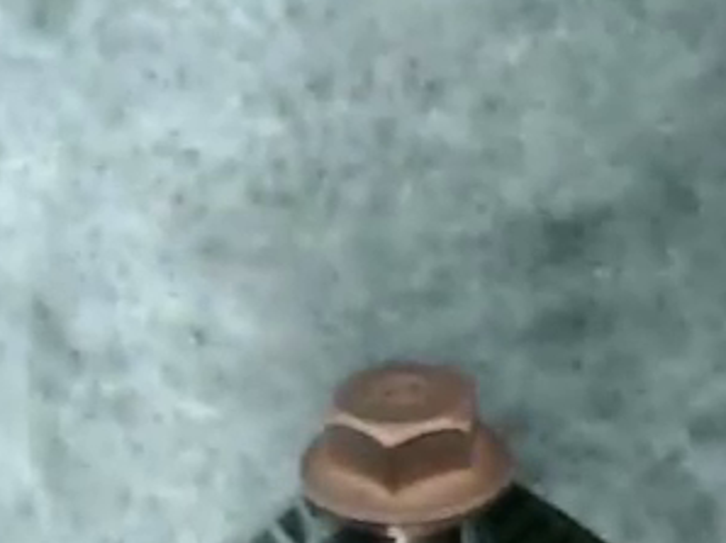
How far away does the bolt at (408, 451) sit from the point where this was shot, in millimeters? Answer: 108 mm
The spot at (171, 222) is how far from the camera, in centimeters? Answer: 12.6 cm
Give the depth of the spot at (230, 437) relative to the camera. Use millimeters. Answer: 129 mm
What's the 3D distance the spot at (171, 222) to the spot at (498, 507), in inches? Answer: 1.9 in
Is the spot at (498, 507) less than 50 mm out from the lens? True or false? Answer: False
